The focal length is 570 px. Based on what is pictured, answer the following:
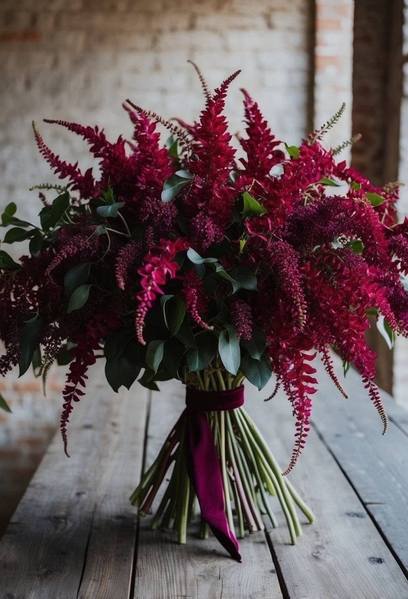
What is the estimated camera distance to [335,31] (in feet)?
11.1

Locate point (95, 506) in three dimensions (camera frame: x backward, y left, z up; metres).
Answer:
(-1.19, 0.23, -0.43)

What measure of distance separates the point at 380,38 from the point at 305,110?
665 millimetres

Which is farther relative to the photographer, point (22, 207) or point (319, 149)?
point (22, 207)

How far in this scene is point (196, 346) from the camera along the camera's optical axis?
0.84 metres

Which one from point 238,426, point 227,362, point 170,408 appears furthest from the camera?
point 170,408

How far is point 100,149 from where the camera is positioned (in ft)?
3.06

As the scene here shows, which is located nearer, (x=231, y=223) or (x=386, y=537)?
(x=231, y=223)

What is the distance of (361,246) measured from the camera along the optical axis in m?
0.95

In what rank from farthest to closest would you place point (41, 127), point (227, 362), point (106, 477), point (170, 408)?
point (41, 127)
point (170, 408)
point (106, 477)
point (227, 362)

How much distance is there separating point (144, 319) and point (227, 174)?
0.81 ft

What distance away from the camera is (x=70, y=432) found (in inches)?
65.7

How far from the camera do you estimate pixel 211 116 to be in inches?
31.4

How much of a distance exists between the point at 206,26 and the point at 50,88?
0.99m

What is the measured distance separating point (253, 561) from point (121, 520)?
0.29 metres

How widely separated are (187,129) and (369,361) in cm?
51

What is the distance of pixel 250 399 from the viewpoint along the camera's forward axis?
2.00 metres

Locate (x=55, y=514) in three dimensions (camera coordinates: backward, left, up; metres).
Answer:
(-1.16, 0.30, -0.44)

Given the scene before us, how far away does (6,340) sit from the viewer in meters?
0.92

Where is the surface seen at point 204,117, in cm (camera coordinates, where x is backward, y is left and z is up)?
(-79, 0, 25)

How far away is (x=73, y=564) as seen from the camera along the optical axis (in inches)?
38.5

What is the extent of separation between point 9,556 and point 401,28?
128 inches

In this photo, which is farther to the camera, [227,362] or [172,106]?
[172,106]
